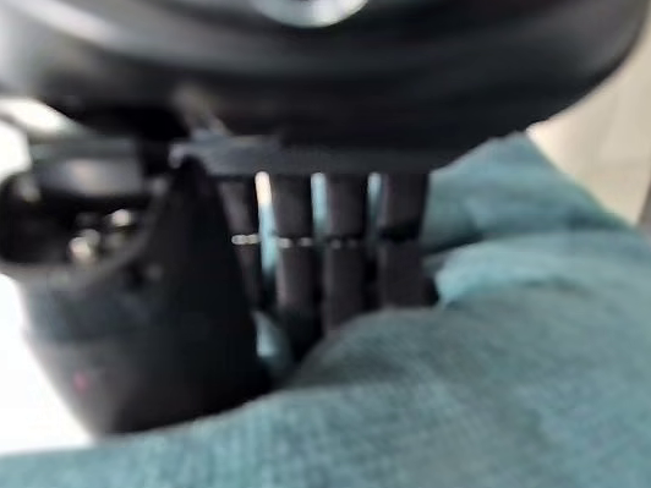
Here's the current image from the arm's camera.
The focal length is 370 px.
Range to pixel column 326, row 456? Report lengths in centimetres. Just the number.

7

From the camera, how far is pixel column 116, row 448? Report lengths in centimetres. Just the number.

7

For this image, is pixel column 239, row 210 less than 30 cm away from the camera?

Yes

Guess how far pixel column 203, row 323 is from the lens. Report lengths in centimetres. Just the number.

7

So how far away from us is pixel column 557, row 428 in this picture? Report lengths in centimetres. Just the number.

8

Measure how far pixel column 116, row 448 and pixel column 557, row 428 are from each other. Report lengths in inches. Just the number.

4

